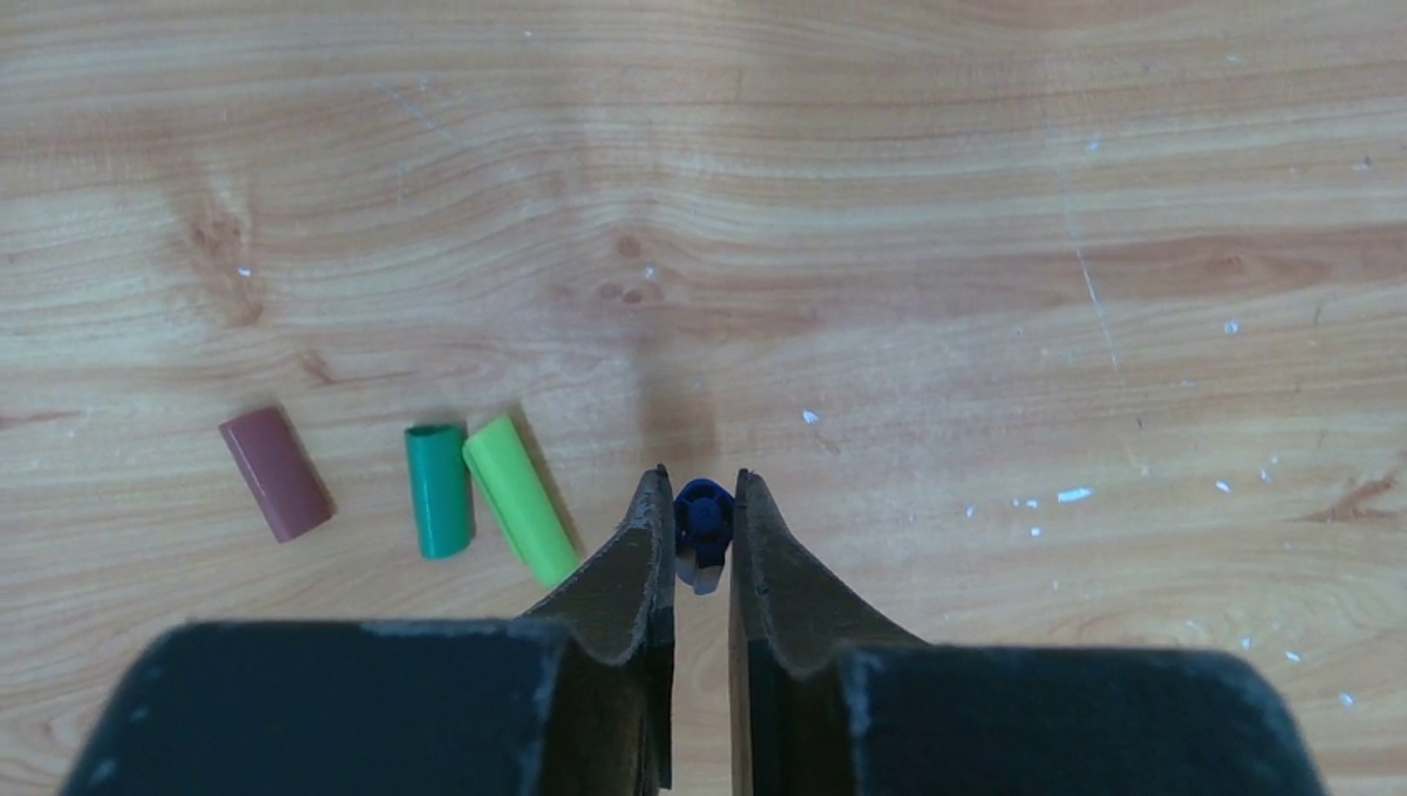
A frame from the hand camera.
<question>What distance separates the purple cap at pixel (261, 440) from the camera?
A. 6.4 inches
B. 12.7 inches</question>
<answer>A</answer>
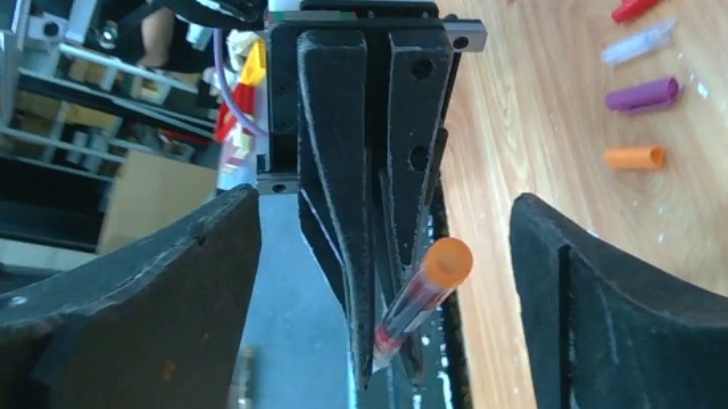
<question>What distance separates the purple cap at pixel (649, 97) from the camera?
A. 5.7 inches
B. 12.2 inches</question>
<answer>B</answer>
